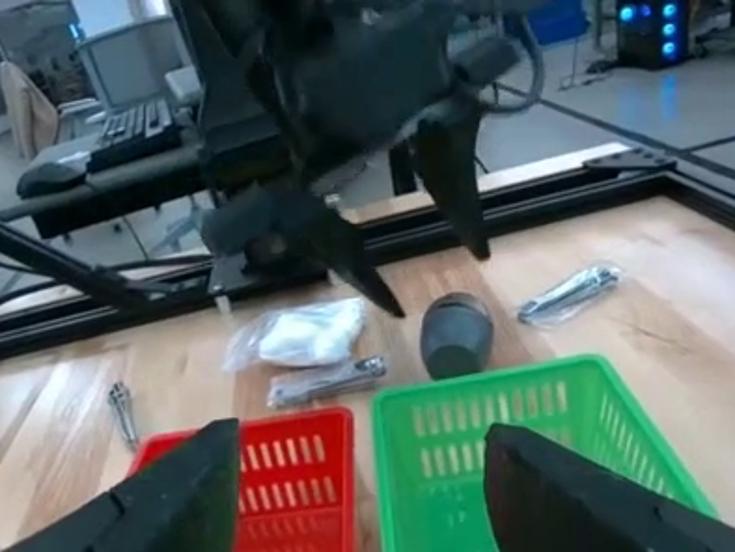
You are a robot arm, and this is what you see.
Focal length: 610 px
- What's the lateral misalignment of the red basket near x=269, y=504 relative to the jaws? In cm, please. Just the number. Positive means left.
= 3.0
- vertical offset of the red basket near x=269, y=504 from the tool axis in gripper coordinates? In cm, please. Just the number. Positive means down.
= 14.3
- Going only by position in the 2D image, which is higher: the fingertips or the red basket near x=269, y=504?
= the fingertips
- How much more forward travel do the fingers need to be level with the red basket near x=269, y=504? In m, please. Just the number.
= 0.178
